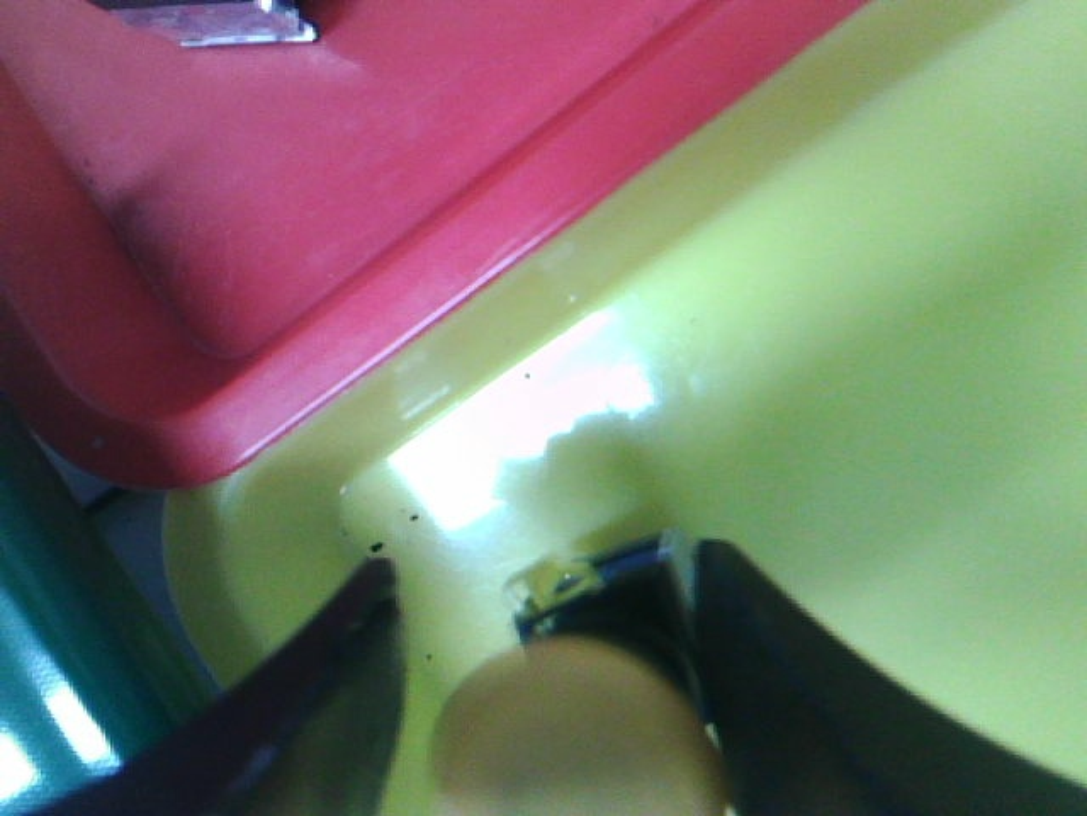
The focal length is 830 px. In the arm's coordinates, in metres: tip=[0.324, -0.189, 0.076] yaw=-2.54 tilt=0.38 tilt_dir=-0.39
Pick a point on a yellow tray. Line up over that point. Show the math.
Yellow tray: pixel (848, 306)
Going straight down, the gripper lands at: (559, 618)
Gap right in the image ≈ 0.046 m
Gap up in the image ≈ 0.045 m
Image right, in the arm's axes = (cos(yaw), sin(yaw)) = (cos(-2.54), sin(-2.54)) = (-0.824, -0.566)
Image up, in the arm's axes = (-sin(yaw), cos(yaw)) = (0.566, -0.824)
Move = gap right · image right + gap up · image up = 0.046 · (-0.824, -0.566) + 0.045 · (0.566, -0.824) = (-0.012, -0.063) m
New position = tip + move = (0.324, -0.189) + (-0.012, -0.063) = (0.312, -0.252) m
Distance to move = √((-0.012)² + (-0.063)²) = 0.064 m
Lined up before the move (within 0.02 m)? 0.064 ≥ 0.02, so no
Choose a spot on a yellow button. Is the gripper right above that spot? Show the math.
Yellow button: pixel (580, 731)
Going straight down, the gripper lands at: (559, 618)
Gap right in the image ≈ 0.006 m
Gap up in the image ≈ -0.008 m
Image right, in the arm's axes = (cos(yaw), sin(yaw)) = (cos(-2.54), sin(-2.54)) = (-0.824, -0.566)
Image up, in the arm's axes = (-sin(yaw), cos(yaw)) = (0.566, -0.824)
Move = gap right · image right + gap up · image up = 0.006 · (-0.824, -0.566) + (-0.008) · (0.566, -0.824) = (-0.009, 0.003) m
New position = tip + move = (0.324, -0.189) + (-0.009, 0.003) = (0.315, -0.186) m
Distance to move = √((-0.009)² + 0.003²) = 0.009 m
Lined up (within 0.02 m)? 0.009 < 0.02, so yes
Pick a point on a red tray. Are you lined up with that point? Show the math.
Red tray: pixel (374, 170)
Going straight down, the gripper lands at: (559, 618)
Gap right in the image ≈ -0.051 m
Gap up in the image ≈ 0.078 m
Image right, in the arm's axes = (cos(yaw), sin(yaw)) = (cos(-2.54), sin(-2.54)) = (-0.824, -0.566)
Image up, in the arm's axes = (-sin(yaw), cos(yaw)) = (0.566, -0.824)
Move = gap right · image right + gap up · image up = -0.051 · (-0.824, -0.566) + 0.078 · (0.566, -0.824) = (0.086, -0.035) m
New position = tip + move = (0.324, -0.189) + (0.086, -0.035) = (0.410, -0.224) m
Distance to move = √(0.086² + (-0.035)²) = 0.093 m
Lined up (within 0.02 m)? 0.093 ≥ 0.02, so no
